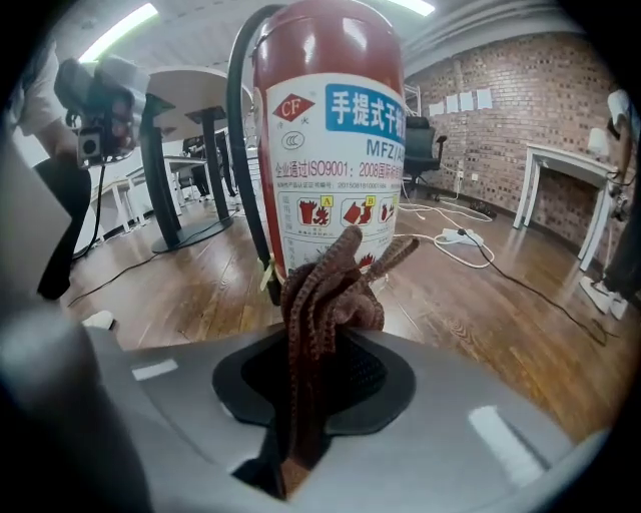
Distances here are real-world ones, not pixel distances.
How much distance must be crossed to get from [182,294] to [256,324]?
261 millimetres

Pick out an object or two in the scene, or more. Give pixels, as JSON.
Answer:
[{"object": "bunched brown cloth", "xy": [324, 302]}]

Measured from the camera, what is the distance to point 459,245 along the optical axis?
46.7 cm

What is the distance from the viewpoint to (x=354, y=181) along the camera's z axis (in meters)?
0.086

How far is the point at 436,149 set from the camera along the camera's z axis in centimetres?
153.2

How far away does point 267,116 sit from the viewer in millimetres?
77

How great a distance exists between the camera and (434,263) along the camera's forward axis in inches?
15.81

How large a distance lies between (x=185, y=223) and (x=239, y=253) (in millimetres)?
870

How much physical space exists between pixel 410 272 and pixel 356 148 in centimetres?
39.3

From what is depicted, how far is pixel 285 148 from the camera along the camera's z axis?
3.23 inches

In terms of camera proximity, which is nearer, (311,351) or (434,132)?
(311,351)

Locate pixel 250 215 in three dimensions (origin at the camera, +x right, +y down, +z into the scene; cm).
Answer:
(-6.7, -3.6, 13.6)

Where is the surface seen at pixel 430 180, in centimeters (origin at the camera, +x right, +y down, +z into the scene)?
(178.0, -117.0, 199.4)

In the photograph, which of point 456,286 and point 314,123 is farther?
point 456,286

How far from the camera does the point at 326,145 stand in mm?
77

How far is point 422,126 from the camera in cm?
133.9

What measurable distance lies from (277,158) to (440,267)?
499 mm

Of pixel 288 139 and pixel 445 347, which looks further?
pixel 445 347
